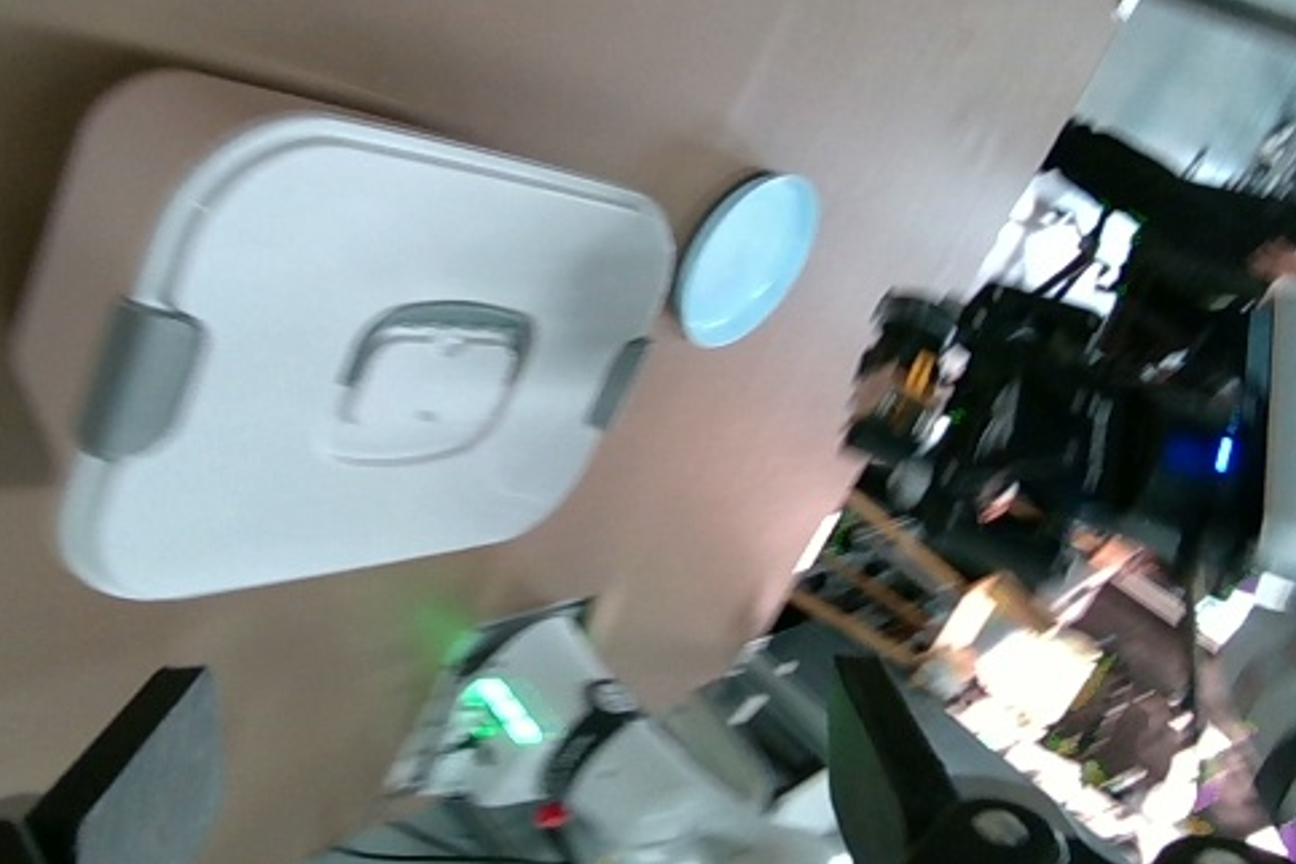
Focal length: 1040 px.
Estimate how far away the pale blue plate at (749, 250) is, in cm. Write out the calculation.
Actual span ≈ 18.6 cm
Edges: (694, 342), (795, 174)
Apparent span = √((795 − 694)² + (342 − 174)²) = 196 px
Depth = focal length × actual span / apparent span = 1040 × 18.6 / 196 = 98.7 cm
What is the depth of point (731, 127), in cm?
89.6
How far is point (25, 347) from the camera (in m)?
0.517
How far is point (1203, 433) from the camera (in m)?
0.384
